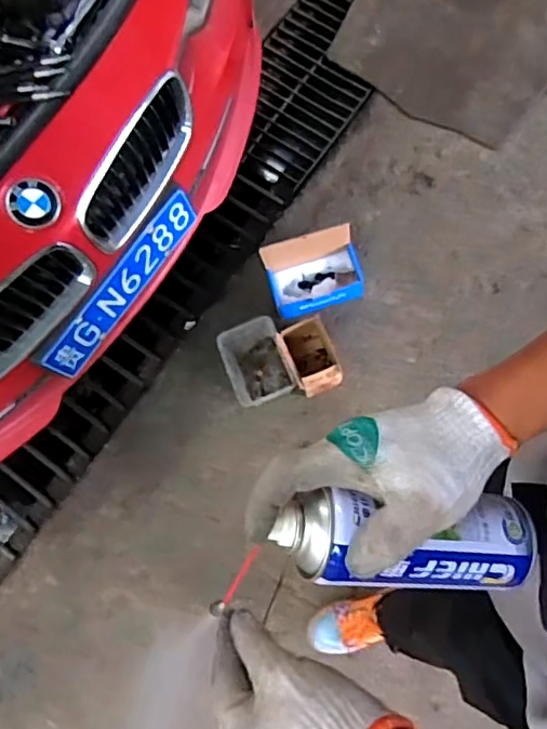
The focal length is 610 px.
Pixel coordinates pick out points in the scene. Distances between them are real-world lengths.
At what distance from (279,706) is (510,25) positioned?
5.950 ft

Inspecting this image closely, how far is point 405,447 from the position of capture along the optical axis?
0.376 meters

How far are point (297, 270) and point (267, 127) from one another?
18.80 inches

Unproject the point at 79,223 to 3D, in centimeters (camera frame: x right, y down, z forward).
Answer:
(-33.2, -24.4, 104.8)

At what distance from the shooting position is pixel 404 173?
1609mm

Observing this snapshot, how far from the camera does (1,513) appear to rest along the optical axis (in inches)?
64.29

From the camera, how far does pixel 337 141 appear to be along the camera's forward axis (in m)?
1.679

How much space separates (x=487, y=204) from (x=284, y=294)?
23.15 inches

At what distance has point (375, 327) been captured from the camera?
154.6 cm

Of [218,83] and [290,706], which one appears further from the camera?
[218,83]

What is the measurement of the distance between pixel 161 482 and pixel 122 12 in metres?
1.038

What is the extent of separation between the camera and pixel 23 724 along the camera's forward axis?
1.474 metres

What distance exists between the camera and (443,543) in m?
0.395

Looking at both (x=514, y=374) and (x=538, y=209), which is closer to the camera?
(x=514, y=374)

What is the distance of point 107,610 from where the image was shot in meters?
1.489

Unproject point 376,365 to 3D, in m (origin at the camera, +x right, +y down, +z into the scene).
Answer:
(0.263, -0.001, 1.531)

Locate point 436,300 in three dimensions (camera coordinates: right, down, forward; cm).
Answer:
(41.9, -16.7, 153.5)

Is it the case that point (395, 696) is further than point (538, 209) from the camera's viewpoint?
No

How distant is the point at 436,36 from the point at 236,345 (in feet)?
3.466

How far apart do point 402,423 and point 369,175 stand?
53.57 inches

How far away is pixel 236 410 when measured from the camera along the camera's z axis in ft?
5.116

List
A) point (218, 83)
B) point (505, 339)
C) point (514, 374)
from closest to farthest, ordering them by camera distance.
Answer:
point (514, 374), point (218, 83), point (505, 339)

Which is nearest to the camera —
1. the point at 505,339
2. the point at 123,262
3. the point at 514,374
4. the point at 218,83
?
the point at 514,374
